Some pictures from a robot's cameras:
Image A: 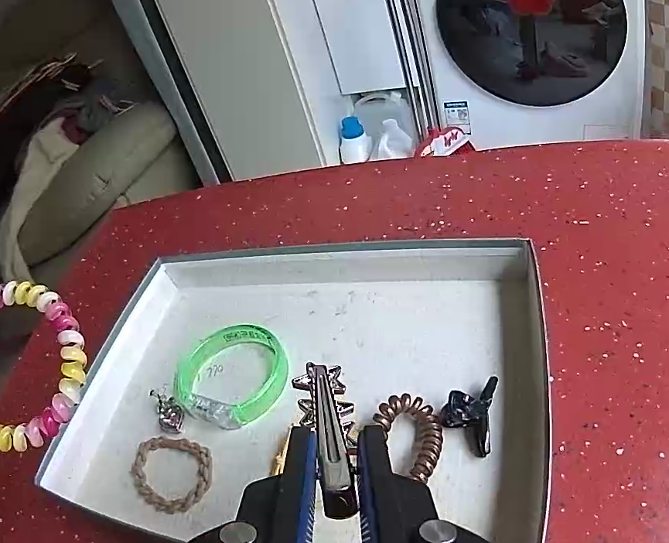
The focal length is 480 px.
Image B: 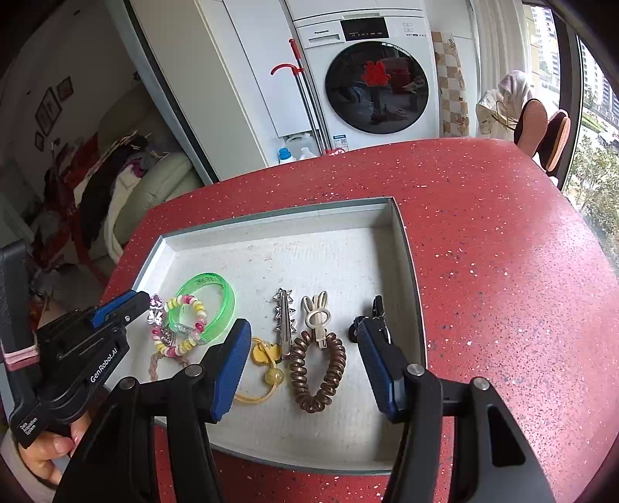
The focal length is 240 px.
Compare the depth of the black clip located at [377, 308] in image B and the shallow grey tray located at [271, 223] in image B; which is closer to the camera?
the black clip

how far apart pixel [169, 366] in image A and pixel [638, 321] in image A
12.9 inches

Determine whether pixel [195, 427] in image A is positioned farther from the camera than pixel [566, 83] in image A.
no

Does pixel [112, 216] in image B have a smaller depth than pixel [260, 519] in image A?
no

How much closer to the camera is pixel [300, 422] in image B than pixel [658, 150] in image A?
9.4 inches

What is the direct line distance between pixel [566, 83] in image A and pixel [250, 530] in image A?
52.2 inches

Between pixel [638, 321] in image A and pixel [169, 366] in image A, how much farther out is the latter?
2.9 inches

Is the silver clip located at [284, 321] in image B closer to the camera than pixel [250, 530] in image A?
no

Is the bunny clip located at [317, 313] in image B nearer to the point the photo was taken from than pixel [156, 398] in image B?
no

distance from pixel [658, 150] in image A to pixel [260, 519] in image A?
18.8 inches

